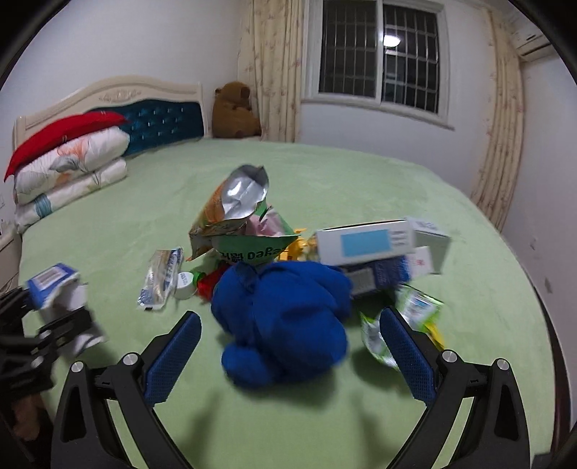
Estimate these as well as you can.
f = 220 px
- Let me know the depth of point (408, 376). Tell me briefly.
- 0.07 m from the camera.
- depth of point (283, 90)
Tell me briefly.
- 1.77 m.
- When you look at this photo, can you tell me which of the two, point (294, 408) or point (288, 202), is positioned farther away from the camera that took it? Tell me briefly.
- My answer is point (288, 202).
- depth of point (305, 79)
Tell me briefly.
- It's roughly 1.75 m from the lens.
